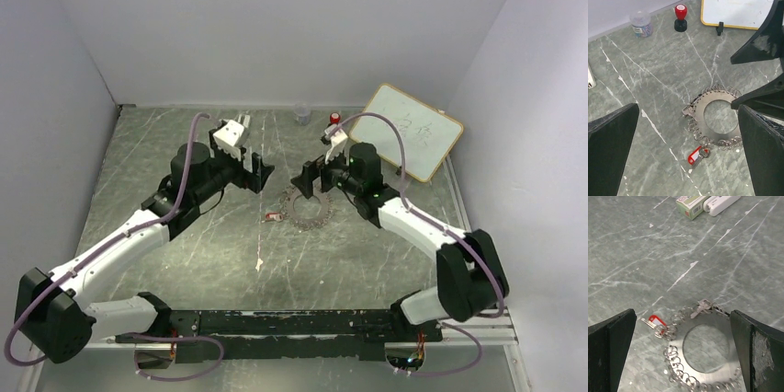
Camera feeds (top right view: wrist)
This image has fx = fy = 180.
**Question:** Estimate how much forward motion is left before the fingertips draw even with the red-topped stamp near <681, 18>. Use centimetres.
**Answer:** approx. 41.2 cm

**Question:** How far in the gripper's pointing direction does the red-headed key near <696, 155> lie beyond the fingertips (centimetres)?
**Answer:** approx. 5.3 cm

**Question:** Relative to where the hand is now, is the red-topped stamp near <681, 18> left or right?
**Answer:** left

